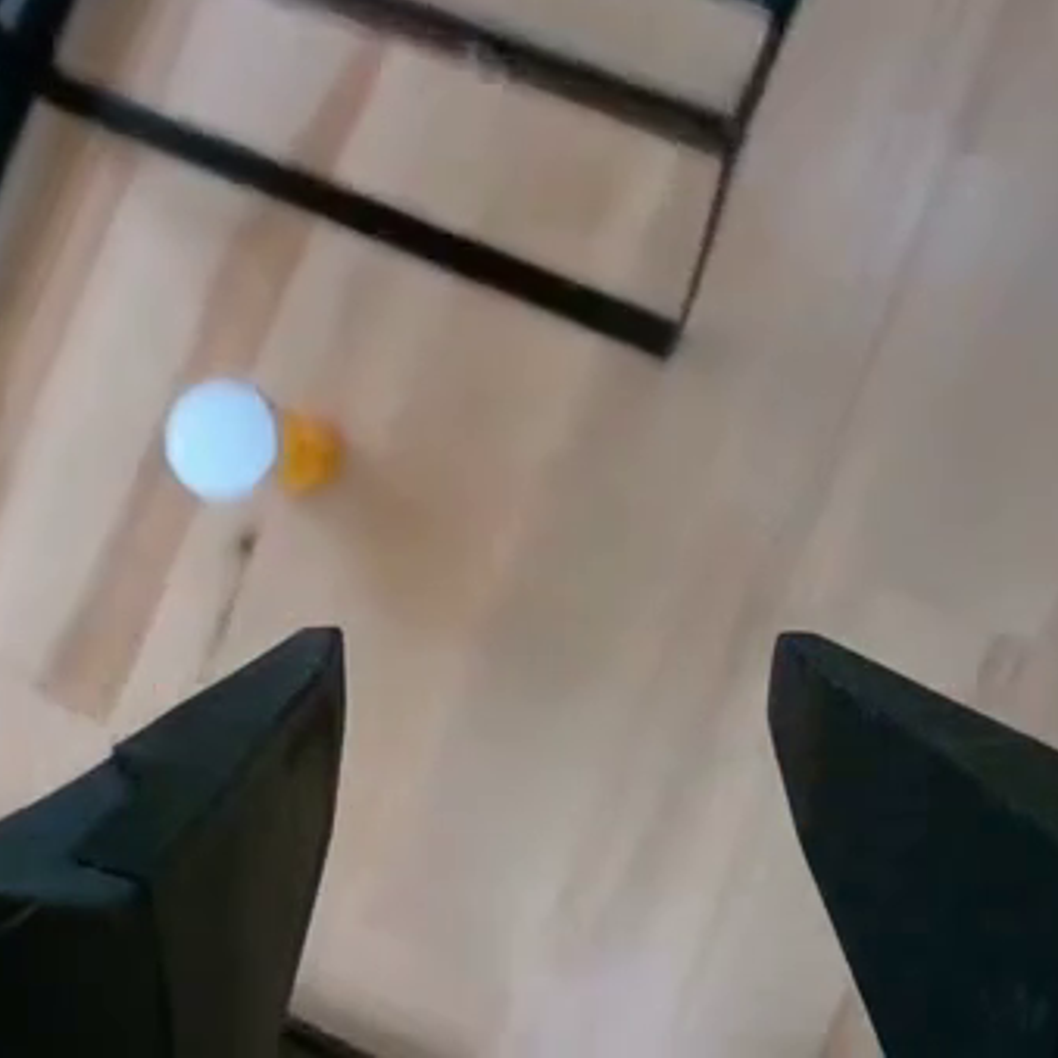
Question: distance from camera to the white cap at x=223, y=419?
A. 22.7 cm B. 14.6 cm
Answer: A

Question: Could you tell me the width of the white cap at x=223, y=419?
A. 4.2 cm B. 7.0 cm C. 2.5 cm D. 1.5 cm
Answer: C

